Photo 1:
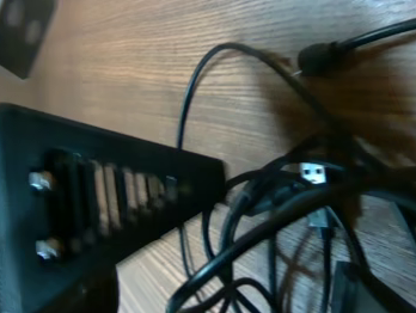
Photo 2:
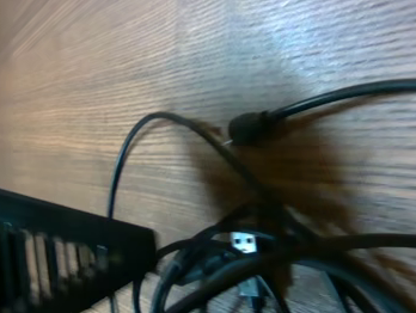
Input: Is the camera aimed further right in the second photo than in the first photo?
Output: Yes
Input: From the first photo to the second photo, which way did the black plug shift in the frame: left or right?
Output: Left
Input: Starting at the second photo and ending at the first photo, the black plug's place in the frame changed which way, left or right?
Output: Right
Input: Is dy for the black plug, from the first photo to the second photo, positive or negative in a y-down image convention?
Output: Positive
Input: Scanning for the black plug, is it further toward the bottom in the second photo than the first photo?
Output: Yes
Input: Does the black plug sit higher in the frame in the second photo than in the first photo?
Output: No
